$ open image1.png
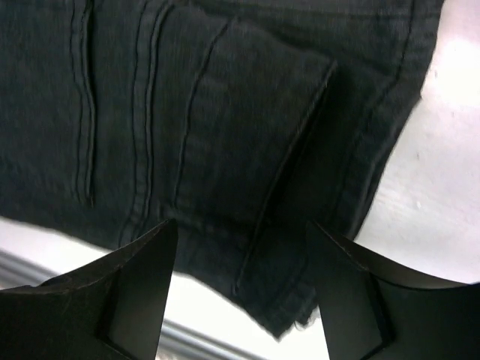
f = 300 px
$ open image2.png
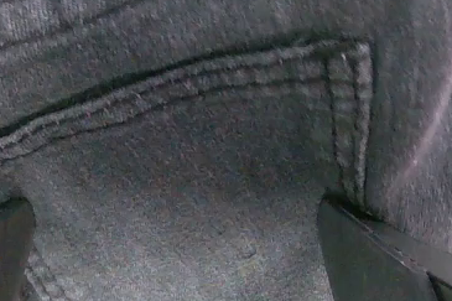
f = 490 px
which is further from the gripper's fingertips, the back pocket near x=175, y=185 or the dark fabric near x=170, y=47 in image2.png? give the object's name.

The dark fabric.

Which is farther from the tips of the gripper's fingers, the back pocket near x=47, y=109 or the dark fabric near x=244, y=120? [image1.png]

The back pocket.

